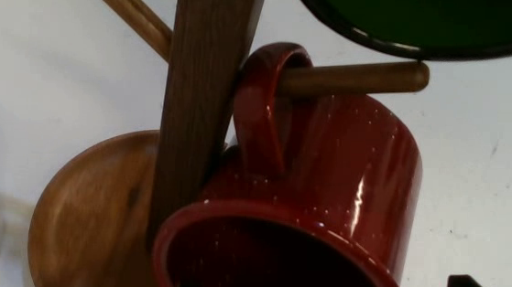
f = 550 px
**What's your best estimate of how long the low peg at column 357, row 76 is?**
~0.048 m.

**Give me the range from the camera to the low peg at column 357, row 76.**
~0.174 m.

